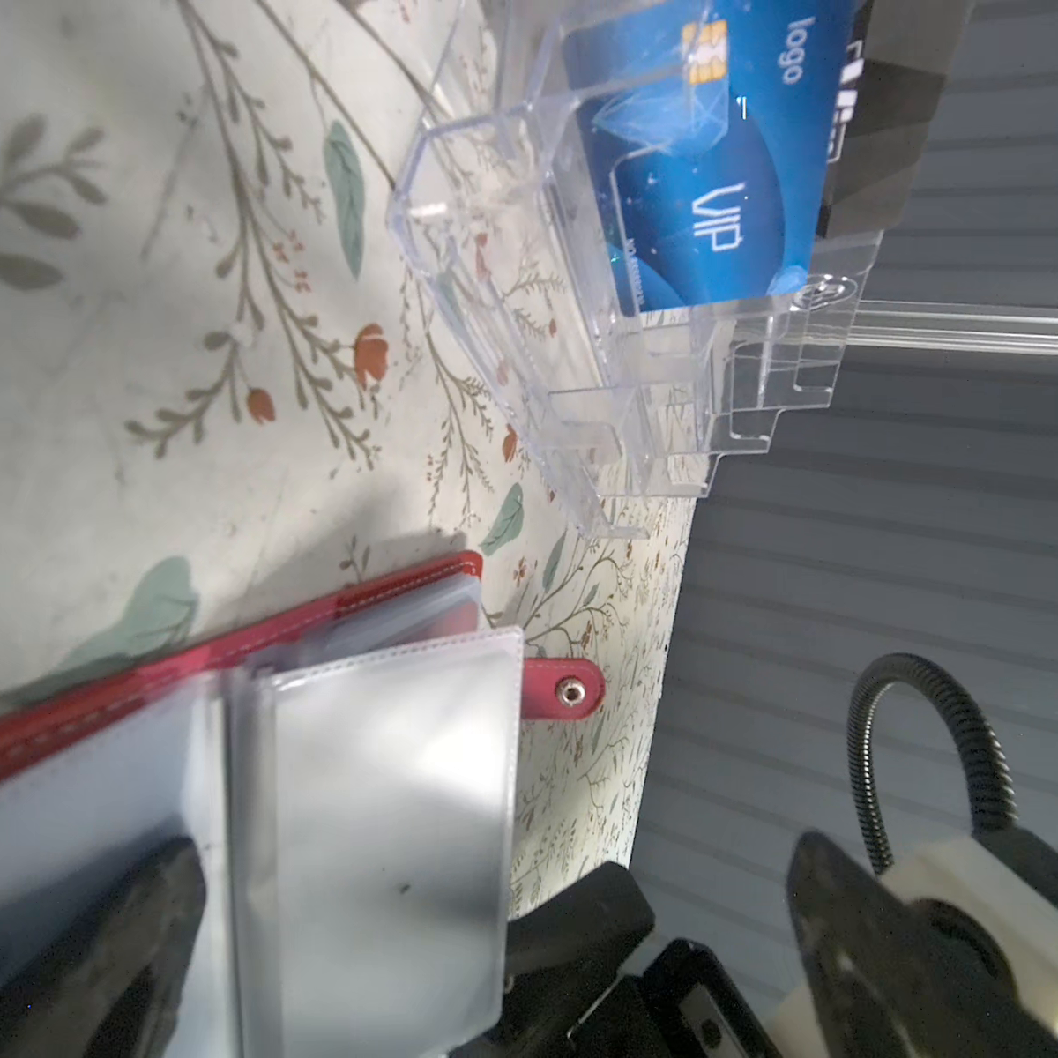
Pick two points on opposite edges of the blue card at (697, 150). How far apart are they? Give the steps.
Real size ≈ 5.3 cm
Opposite edges: (588, 165), (830, 133)
Size in pixels = sqrt((830 - 588)^2 + (165 - 133)^2) = 244 px
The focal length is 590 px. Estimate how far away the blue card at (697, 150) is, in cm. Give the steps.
Distance = focal length * real size / size in pixels = 590 * 5.3 / 244 = 12.8 cm
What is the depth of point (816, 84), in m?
0.12
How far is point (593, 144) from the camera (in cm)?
13.9
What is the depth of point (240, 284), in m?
0.09
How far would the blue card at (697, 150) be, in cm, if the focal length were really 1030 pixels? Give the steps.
Distance = focal length * real size / size in pixels = 1030 * 5.3 / 244 = 22.4 cm
